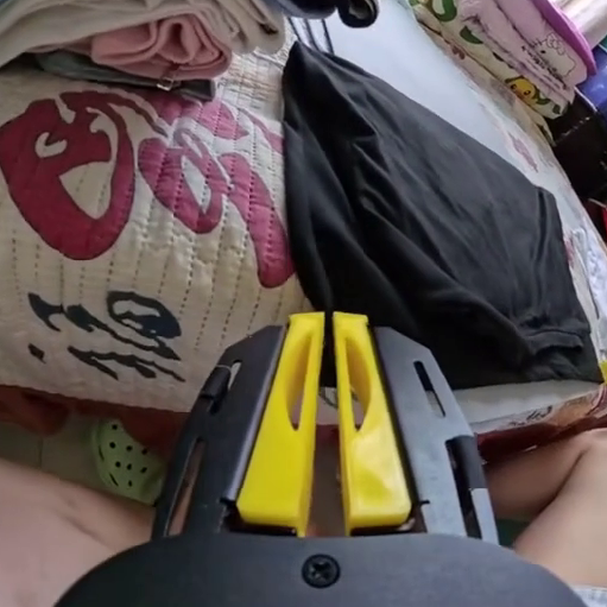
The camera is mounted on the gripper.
Q: Give the depth of the point at (x=447, y=153) relative to the camera. No need to be exact. Tell me briefly.
A: Maybe 19 inches.
Q: Estimate the depth separation of the point at (x=532, y=106) relative to the point at (x=548, y=318). No need to be exact. Tell me briefly.
A: About 48 inches.
Q: What's the range from the camera to the point at (x=552, y=313)? No need to be exact. Answer in a sentence.
A: The depth is 19 inches.
Q: what depth is the point at (x=241, y=191) at
No need to be exact. Tell me briefly.
A: Somewhere near 11 inches.
Q: Quick one: the point at (x=466, y=203) or the point at (x=232, y=318), which is farther out from the camera? Answer in a sentence.
A: The point at (x=466, y=203) is the more distant one.
